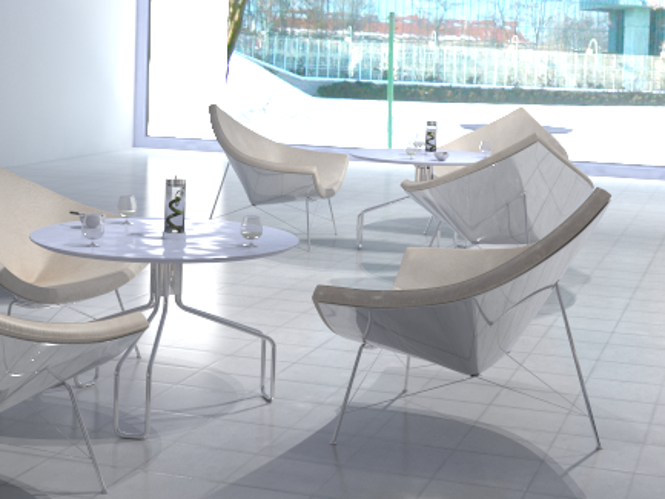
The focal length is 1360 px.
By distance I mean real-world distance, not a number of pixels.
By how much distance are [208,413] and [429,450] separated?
0.72 m

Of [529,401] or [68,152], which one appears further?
[68,152]

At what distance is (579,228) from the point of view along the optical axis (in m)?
3.83

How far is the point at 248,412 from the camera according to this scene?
4.26 metres

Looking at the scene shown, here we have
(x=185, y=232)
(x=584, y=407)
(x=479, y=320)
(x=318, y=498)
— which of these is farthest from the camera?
(x=584, y=407)

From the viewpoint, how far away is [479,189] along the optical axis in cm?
625

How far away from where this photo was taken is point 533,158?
20.2 feet

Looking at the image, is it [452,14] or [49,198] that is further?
[452,14]

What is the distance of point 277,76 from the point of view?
1449 cm

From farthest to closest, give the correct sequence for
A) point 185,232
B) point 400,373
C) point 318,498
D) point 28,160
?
1. point 28,160
2. point 400,373
3. point 185,232
4. point 318,498

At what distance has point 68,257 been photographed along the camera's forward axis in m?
4.95

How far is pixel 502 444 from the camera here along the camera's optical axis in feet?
13.2

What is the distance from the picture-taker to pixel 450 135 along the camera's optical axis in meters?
14.0

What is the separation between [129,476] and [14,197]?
5.54 feet

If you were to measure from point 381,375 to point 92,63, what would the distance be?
820 centimetres

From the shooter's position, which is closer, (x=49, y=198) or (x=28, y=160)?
(x=49, y=198)

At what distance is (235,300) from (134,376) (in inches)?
54.8

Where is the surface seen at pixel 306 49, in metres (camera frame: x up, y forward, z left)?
(2.12, 14.35, 0.28)

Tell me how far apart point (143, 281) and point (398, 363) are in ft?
5.85

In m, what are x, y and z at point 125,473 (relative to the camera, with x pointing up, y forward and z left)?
(-0.59, 3.65, 0.55)

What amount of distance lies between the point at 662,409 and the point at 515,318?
868mm

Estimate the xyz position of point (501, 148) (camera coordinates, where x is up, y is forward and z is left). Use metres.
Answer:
(0.63, 8.42, -1.04)

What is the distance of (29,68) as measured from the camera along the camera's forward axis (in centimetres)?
1128
